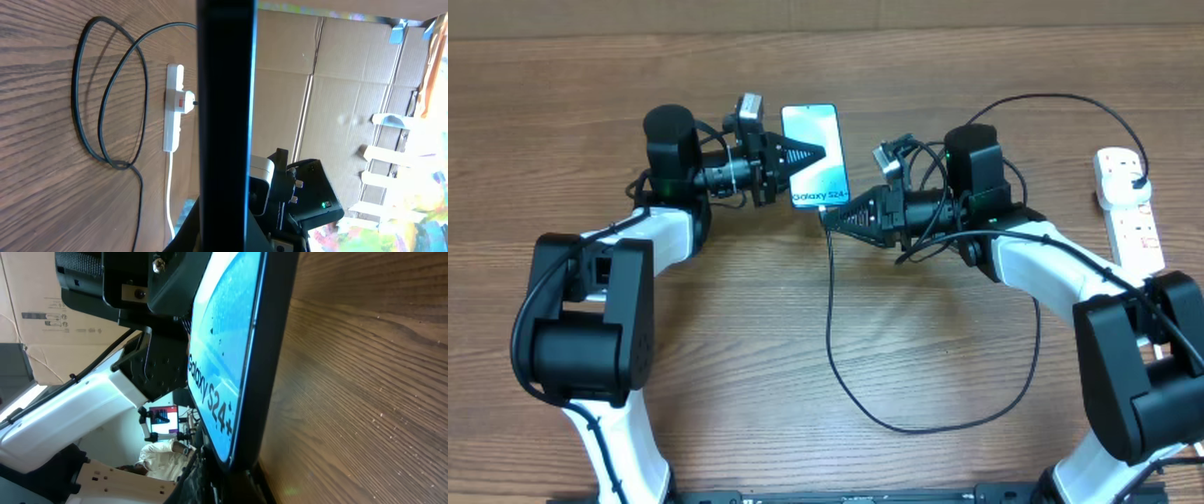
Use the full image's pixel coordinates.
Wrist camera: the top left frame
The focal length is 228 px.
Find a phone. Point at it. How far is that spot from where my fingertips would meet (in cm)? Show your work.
Where the fingertips would meet: pixel (222, 206), depth ≈ 9.5 cm
Phone: pixel (224, 105), depth ≈ 5.0 cm
Ahead = object depth − fingertip depth = 5.0 − 9.5 = -4.5 cm
Right of the fingertips ≈ 0.1 cm
Down from the fingertips ≈ -3.8 cm
Distance = √(ahead² + right² + down²) = √((-4.5)² + 0.1² + (-3.8)²) = 5.9 cm
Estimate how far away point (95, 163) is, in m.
0.270
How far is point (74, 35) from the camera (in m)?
0.211
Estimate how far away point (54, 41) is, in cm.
19.0
